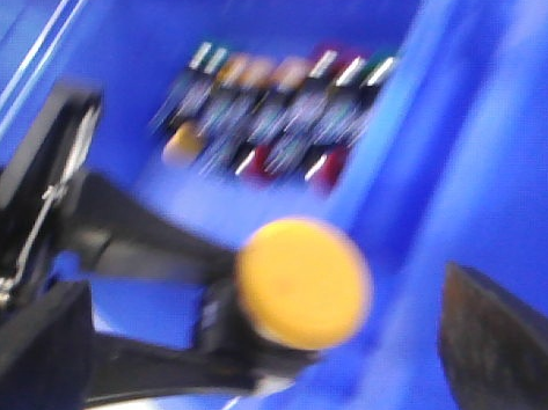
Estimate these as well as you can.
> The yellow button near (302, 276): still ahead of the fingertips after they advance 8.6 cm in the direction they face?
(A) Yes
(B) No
B
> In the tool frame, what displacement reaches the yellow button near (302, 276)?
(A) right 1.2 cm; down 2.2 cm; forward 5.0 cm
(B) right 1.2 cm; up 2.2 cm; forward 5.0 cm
A
